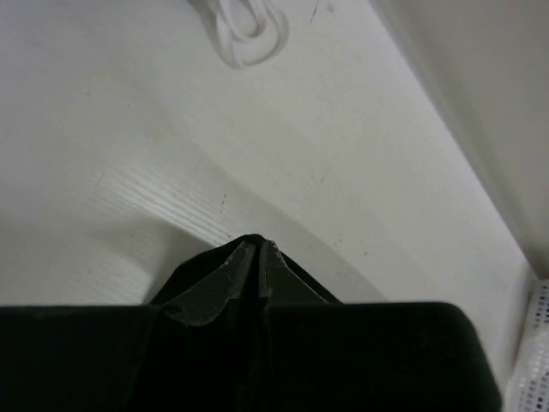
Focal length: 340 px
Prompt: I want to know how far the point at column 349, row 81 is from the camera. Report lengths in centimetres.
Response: Maybe 29.5cm.

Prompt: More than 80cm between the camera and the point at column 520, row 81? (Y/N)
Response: N

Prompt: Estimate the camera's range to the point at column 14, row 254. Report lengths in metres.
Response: Close to 0.162m.

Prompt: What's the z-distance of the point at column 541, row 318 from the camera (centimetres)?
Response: I'd estimate 57.5cm.

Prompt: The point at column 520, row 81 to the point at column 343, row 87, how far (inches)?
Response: Close to 8.0in.

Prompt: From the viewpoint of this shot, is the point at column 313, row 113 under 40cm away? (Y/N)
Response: Y

